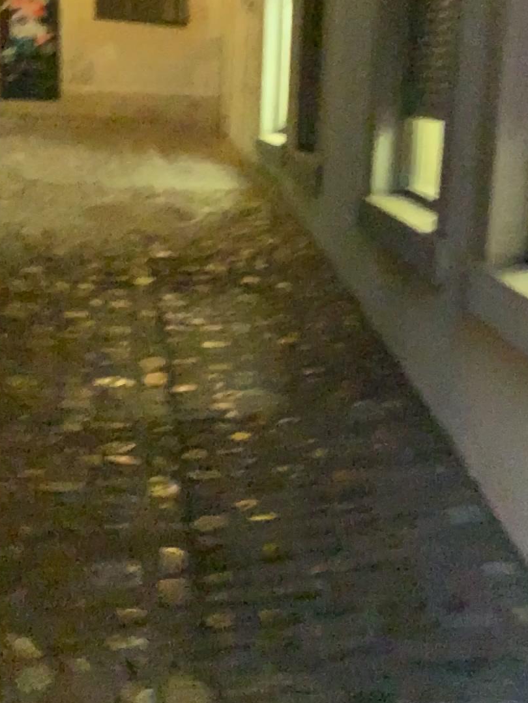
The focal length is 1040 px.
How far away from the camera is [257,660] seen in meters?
2.06

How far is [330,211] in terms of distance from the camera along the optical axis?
460cm

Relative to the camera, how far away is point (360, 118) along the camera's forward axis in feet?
13.4

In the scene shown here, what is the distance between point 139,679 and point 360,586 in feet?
1.76

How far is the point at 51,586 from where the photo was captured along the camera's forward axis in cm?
226

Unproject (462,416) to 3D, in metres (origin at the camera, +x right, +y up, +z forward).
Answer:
(0.51, -0.17, 2.69)

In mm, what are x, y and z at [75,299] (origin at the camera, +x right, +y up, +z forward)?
(-757, 215, 4264)

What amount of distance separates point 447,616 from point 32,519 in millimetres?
1000

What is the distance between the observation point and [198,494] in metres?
2.71

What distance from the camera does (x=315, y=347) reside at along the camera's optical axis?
3.77m

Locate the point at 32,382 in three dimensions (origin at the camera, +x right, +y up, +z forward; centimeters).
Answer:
(-73, -9, 335)

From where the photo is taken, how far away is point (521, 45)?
2.48 metres

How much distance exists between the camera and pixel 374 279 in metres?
3.73

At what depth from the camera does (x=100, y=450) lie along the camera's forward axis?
2.92 metres
